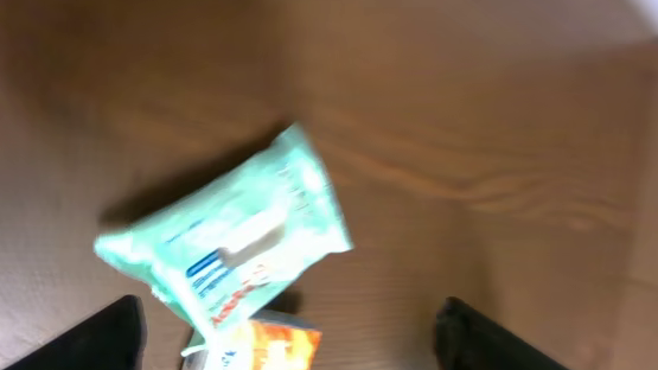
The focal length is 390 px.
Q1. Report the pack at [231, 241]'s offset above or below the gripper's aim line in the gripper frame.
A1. Down by 3.9cm.

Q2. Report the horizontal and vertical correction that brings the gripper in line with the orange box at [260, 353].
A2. Left by 1.4cm / down by 10.4cm.

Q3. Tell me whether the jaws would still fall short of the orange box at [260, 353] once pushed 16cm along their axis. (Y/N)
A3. N.

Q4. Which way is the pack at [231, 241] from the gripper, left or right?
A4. Left.

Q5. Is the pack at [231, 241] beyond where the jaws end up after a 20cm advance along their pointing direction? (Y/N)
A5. N.

